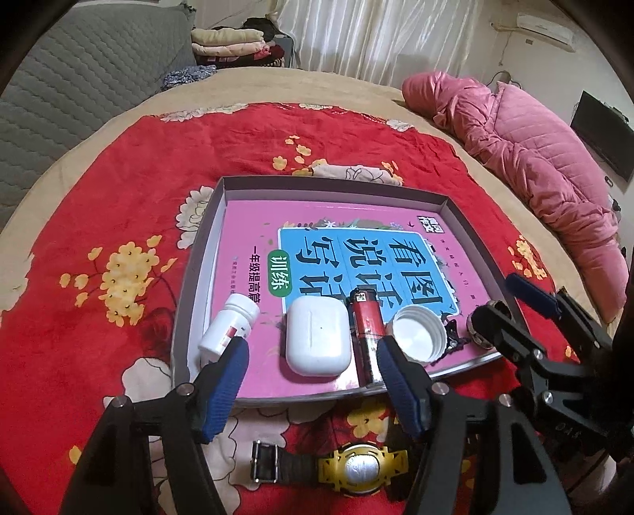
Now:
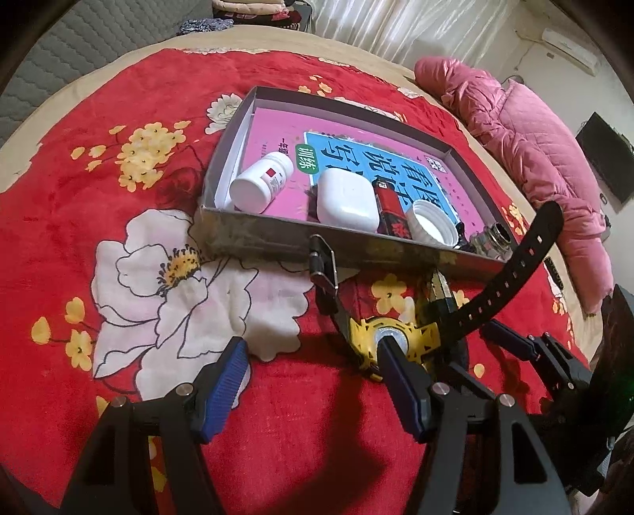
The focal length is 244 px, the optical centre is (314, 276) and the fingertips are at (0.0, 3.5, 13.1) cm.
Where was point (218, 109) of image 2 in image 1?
[188, 212]
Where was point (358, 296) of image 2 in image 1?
[334, 428]
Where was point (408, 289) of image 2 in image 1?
[387, 410]
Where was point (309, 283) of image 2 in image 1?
[285, 425]
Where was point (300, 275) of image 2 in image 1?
[276, 418]
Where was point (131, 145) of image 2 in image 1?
[110, 274]
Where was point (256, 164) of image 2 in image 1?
[218, 319]
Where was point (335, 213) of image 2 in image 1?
[302, 365]
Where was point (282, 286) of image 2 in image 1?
[260, 431]
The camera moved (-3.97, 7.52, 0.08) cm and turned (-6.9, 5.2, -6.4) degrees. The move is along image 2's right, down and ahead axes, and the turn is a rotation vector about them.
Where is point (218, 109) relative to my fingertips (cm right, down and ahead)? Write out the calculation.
Same point in image 1: (188, 212)
Lens distortion: too large to triangulate
Depth by eye ≈ 20.9 cm
Right of the camera ≈ -10.7 cm
Down from the camera ≈ -18.7 cm
Offset = (right, down, depth) − fingertips = (-10.7, -18.7, 20.9) − (0.0, 3.5, 13.1) = (-10.7, -22.2, 7.8) cm
If I closed now, would that point be between the fingertips? no
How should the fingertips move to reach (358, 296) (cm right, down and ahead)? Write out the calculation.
Same point in image 1: (334, 428)
Lens distortion: too large to triangulate
Depth by eye ≈ 15.7 cm
Right of the camera = (x − centre x) × depth ÷ focal length = (358 − 314) × 15.7 ÷ 244 = 2.8 cm
Down from the camera = (y − centre y) × depth ÷ focal length = (296 − 276) × 15.7 ÷ 244 = 1.3 cm
Offset = (right, down, depth) − fingertips = (2.8, 1.3, 15.7) − (0.0, 3.5, 13.1) = (2.8, -2.2, 2.6) cm
If I closed now, would that point be between the fingertips? no
